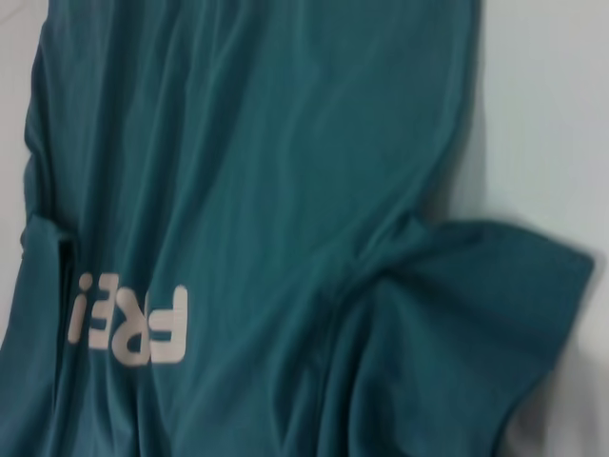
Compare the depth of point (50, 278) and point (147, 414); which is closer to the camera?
Point (147, 414) is closer.
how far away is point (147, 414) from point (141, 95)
Best guess: 0.228 metres.
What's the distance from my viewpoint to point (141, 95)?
It's 0.432 metres away.
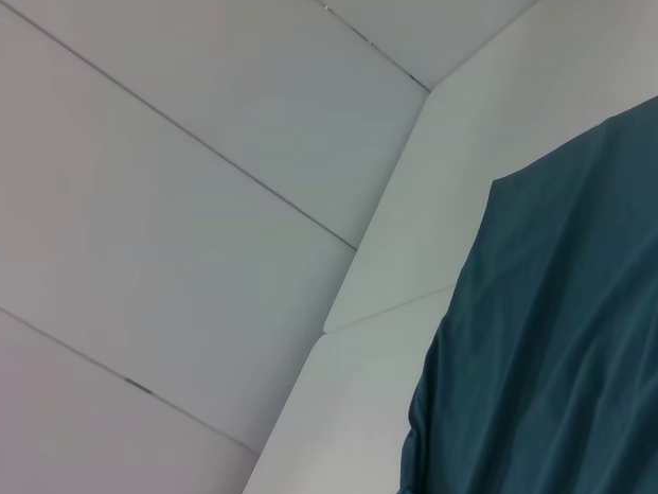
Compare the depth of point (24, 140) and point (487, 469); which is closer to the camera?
Point (487, 469) is closer.
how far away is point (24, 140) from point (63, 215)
Best guess: 0.126 metres.
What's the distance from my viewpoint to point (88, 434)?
It's 0.923 metres away.
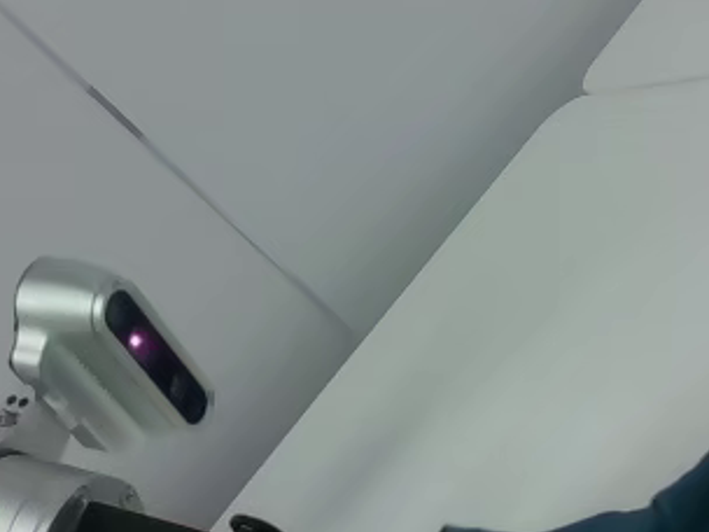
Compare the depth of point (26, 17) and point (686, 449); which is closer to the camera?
Point (686, 449) is closer.
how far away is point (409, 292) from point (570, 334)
Best guess: 0.201 metres.
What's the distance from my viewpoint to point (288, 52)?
It's 0.905 metres away.
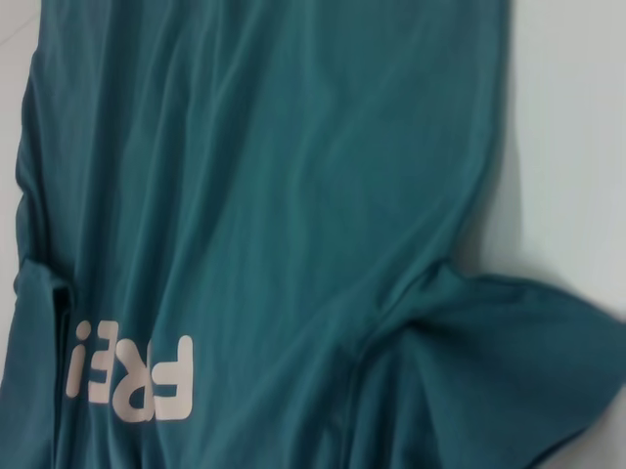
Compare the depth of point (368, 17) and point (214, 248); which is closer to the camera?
Point (368, 17) is closer.
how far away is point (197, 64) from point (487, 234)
Best guess: 0.229 metres.
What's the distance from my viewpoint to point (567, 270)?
It's 0.212 metres away.
